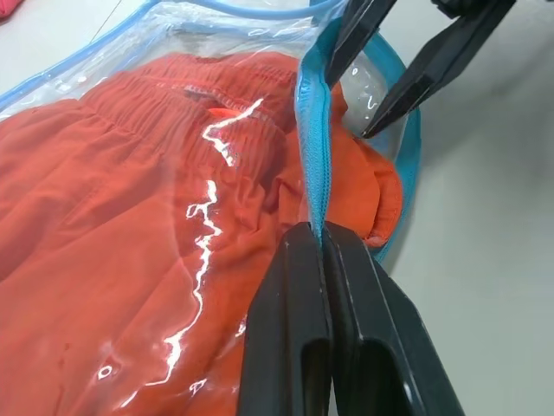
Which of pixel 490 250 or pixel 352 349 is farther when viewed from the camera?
pixel 490 250

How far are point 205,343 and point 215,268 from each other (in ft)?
0.086

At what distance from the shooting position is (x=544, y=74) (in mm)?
202

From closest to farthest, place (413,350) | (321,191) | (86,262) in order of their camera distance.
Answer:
(413,350), (321,191), (86,262)

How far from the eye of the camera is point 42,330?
4.79 inches

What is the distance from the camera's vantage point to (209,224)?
131mm

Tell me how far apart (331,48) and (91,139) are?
11.8cm

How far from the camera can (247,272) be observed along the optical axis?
0.376 ft

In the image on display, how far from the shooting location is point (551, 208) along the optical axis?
15.8cm

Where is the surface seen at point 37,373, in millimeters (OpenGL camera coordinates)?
(-79, -55, -112)

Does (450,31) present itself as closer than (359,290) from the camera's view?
No

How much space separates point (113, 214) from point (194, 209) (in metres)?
0.036

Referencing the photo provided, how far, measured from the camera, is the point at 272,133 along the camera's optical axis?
0.502 ft

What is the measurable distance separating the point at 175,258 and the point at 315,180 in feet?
0.204

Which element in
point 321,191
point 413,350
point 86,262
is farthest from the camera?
point 86,262

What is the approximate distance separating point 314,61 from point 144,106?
88mm

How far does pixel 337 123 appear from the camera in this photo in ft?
0.519

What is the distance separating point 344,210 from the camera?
0.132 meters

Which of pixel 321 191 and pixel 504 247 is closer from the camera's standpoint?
pixel 321 191

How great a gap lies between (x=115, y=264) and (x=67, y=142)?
2.92 inches

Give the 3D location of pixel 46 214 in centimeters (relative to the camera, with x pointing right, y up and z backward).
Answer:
(-9.8, -0.2, -14.3)

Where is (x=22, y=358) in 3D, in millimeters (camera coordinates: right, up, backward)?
(-88, -52, -117)

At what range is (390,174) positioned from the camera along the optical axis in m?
0.148
